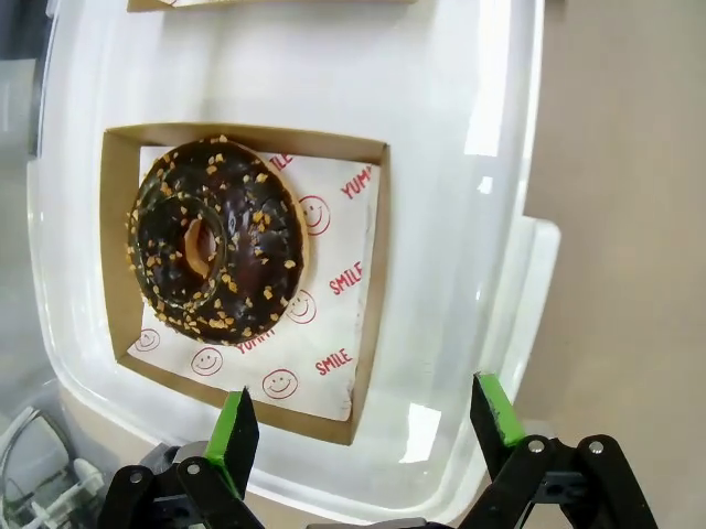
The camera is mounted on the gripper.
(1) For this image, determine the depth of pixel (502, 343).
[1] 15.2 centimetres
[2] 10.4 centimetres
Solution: 1
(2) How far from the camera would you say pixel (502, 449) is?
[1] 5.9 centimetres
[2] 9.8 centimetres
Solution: 2
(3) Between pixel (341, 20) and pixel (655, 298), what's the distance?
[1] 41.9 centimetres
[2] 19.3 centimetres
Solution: 2
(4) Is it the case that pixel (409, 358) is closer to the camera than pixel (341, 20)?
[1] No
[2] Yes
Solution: 1
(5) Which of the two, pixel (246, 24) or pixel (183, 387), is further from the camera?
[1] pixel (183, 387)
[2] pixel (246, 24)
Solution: 1
